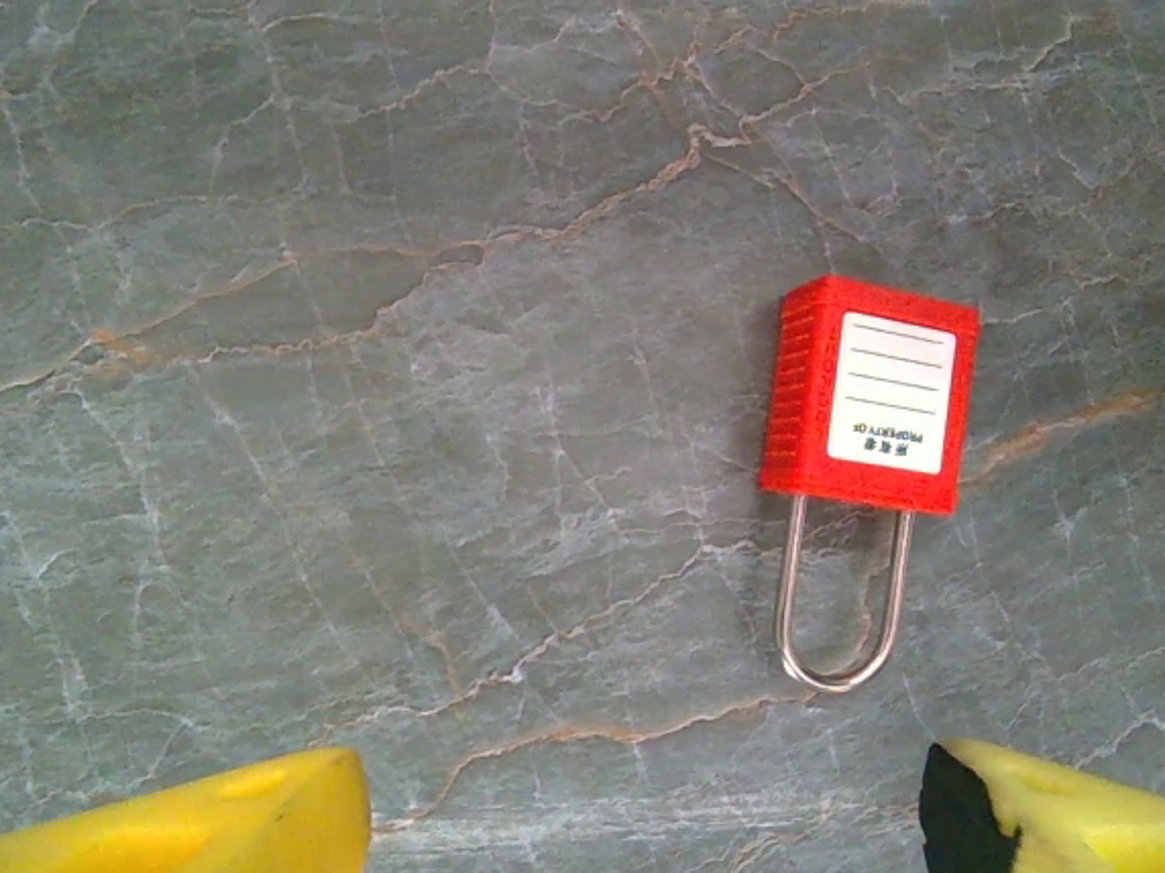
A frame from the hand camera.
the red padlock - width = 1.6 in
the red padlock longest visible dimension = 3.4 in
